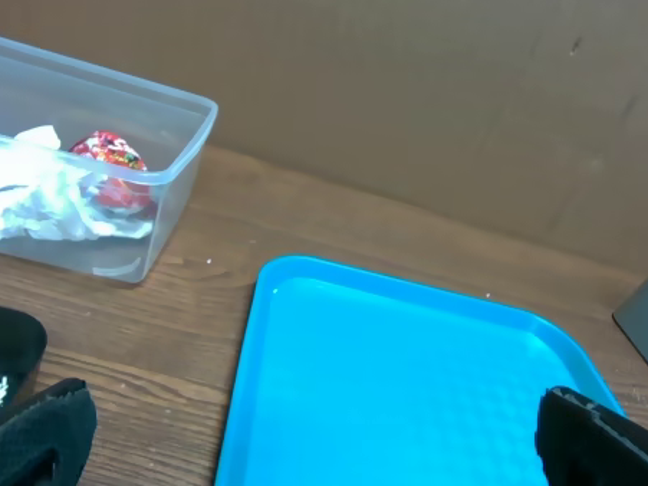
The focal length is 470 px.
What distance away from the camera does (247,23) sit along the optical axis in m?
0.536

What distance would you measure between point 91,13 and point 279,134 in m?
0.261

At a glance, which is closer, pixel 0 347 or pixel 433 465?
pixel 0 347

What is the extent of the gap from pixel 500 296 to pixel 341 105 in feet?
0.959

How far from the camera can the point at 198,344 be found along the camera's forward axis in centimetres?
31.9

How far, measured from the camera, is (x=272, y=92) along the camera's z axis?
0.574m

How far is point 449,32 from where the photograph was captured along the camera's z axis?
0.527m

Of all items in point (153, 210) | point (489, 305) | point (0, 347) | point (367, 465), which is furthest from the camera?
point (489, 305)

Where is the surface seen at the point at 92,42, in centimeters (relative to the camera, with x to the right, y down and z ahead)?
(-28.1, -24.4, 55.8)

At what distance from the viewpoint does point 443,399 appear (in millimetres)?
343

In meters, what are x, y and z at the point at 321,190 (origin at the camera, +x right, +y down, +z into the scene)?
(-0.004, -0.066, 0.587)

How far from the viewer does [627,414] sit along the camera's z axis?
1.303 ft

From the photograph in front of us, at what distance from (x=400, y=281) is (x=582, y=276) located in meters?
0.318

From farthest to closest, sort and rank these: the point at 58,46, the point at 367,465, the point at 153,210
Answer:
1. the point at 58,46
2. the point at 153,210
3. the point at 367,465

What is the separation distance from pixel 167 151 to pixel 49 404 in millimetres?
408

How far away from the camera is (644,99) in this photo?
554 millimetres

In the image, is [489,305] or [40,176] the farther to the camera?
[489,305]

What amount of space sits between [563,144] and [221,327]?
485 millimetres

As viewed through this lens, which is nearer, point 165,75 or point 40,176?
point 40,176

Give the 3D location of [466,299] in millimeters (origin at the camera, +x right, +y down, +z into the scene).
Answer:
(133, 53, 439)

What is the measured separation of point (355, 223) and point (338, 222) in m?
0.022

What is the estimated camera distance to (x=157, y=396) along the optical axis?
277 mm

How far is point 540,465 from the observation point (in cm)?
31.7
